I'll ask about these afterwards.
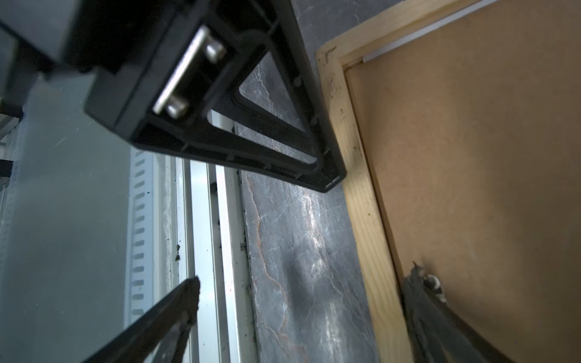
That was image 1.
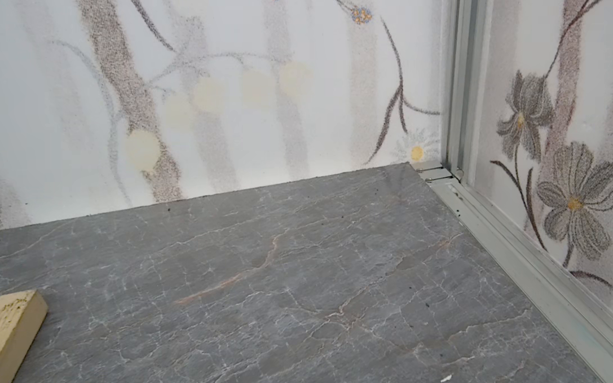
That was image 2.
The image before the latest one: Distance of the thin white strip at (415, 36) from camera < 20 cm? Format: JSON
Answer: {"answer": true}
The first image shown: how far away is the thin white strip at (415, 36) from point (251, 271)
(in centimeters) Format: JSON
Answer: {"answer_cm": 17.6}
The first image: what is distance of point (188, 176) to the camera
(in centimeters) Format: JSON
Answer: {"answer_cm": 19.1}
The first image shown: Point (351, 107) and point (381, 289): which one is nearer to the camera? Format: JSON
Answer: {"answer": "point (381, 289)"}
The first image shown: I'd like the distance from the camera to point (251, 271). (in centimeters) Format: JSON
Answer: {"answer_cm": 15.1}
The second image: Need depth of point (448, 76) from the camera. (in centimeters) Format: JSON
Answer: {"answer_cm": 49.7}
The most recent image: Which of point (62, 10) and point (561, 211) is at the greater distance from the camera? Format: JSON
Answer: {"answer": "point (62, 10)"}
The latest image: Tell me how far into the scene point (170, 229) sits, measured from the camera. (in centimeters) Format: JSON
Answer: {"answer_cm": 43.1}
